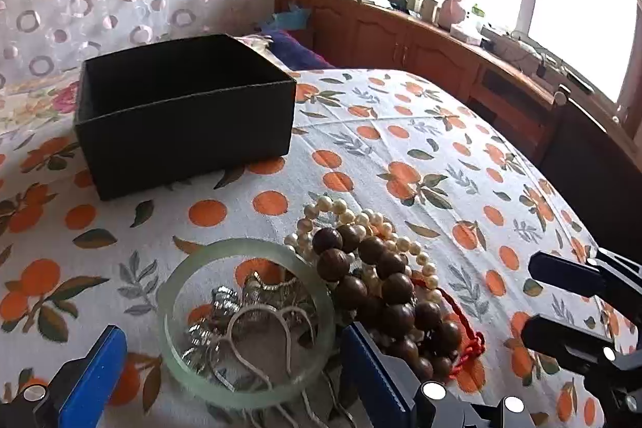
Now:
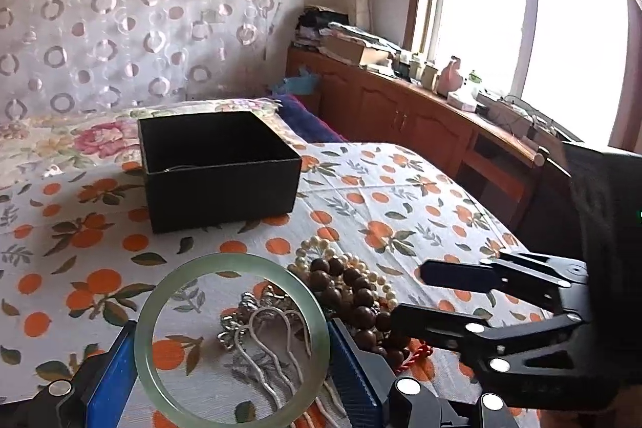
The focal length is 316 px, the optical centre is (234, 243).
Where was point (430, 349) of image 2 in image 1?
[481, 347]
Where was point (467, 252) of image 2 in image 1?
[507, 202]
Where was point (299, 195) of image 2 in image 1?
[296, 132]
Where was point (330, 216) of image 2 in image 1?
[339, 157]
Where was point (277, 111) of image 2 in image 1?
[268, 47]
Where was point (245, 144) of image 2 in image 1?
[219, 71]
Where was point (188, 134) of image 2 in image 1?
[148, 70]
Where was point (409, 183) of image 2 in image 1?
[430, 115]
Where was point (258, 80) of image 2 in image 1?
[245, 18]
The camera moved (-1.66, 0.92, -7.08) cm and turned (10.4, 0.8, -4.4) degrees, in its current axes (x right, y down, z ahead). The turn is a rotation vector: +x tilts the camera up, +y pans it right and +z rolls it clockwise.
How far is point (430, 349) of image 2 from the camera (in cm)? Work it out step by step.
Match in image 1: (481, 347)
Lens distortion: too large to triangulate
Depth by eye ≈ 17.5 cm
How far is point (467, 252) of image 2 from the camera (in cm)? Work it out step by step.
Match in image 1: (507, 202)
Lens distortion: too large to triangulate
Depth by eye ≈ 26.6 cm
